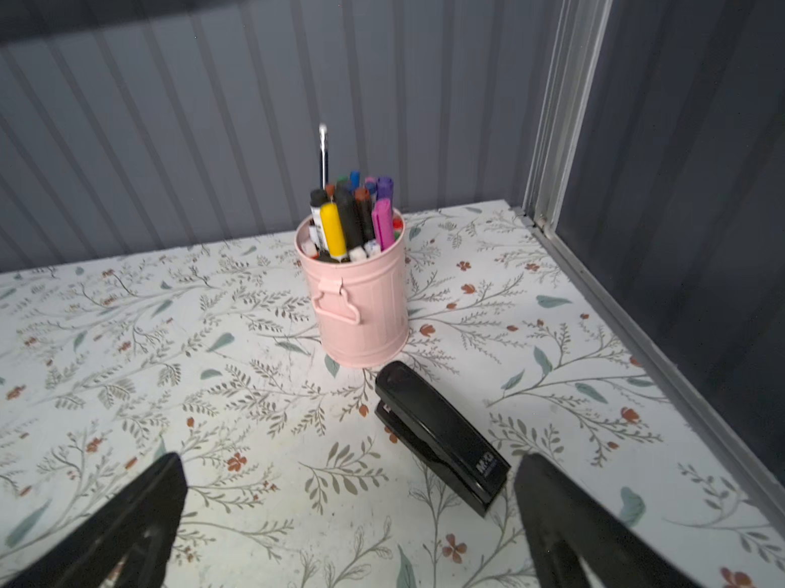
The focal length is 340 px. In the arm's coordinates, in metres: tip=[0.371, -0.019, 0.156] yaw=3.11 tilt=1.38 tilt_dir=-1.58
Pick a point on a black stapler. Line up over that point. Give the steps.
Black stapler: pixel (442, 433)
Spot straight below the gripper: below the picture
Offset right in the picture ≈ 0.044 m
Offset up in the picture ≈ 0.072 m
Picture right, in the arm's axes = (cos(yaw), sin(yaw)) = (cos(3.11), sin(3.11)) = (-1.000, 0.032)
Picture up, in the arm's axes = (-sin(yaw), cos(yaw)) = (-0.032, -1.000)
Move = offset right × picture right + offset up × picture up = 0.044 × (-1.000, 0.032) + 0.072 × (-0.032, -1.000) = (-0.046, -0.071) m
Goal = tip + move = (0.371, -0.019) + (-0.046, -0.071) = (0.325, -0.090) m
Distance to move = √((-0.046)² + (-0.071)²) = 0.085 m
Lined up before moving (within 0.02 m)? 0.085 ≥ 0.02, so no
